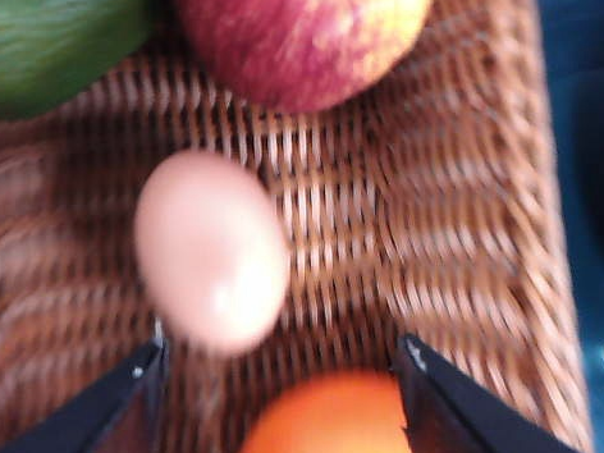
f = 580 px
Question: When you look at this photo, can you tell me which of the two, the spot at x=325, y=344 or the egg at x=210, y=248, is positioned farther away from the camera that took it?
Answer: spot at x=325, y=344

Question: When you look at this photo, can you tell me which of the two, the green fruit at x=22, y=4 or the spot at x=559, y=156, is positioned farther away from the camera that took it?
Answer: spot at x=559, y=156

Question: What's the camera depth reading for the spot at x=521, y=55? Report lengths in millimeters. Roughly is fine. Digits only.
Answer: 158

